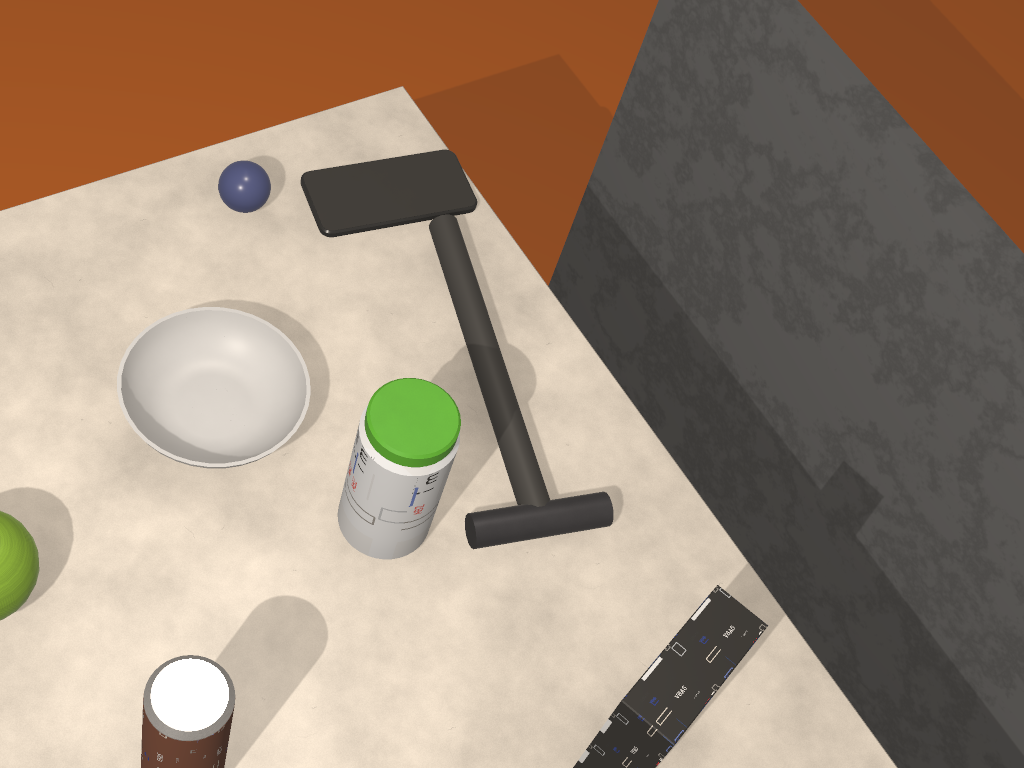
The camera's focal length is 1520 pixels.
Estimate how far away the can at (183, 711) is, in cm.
86.1
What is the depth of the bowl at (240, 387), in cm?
110.8
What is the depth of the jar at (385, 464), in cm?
103.4
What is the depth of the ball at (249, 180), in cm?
122.2
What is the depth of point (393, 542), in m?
1.09
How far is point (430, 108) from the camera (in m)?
2.21
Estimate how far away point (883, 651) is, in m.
1.60
